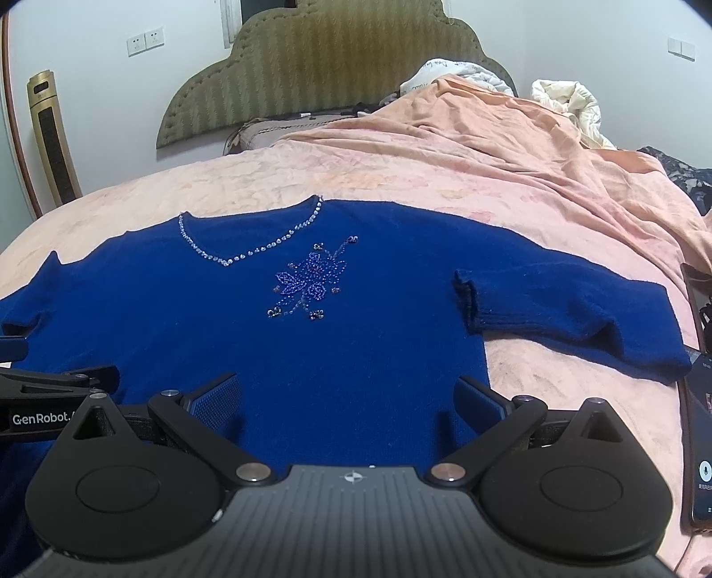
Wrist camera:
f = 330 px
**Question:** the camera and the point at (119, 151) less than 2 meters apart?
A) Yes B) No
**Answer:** A

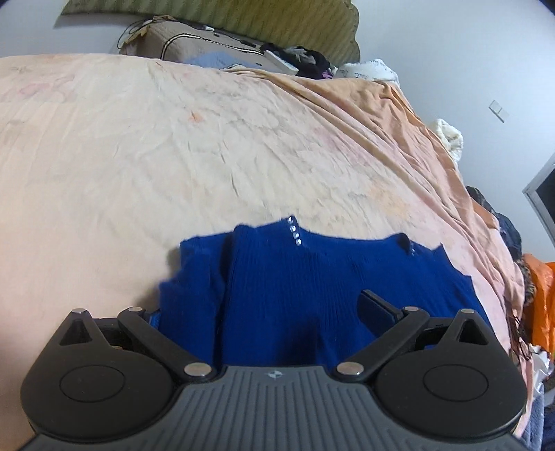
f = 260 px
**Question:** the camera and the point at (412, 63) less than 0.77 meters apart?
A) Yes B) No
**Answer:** B

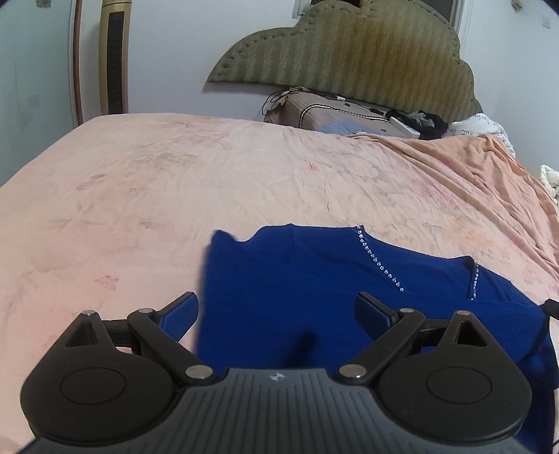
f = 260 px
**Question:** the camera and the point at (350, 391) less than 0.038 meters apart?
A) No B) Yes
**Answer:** A

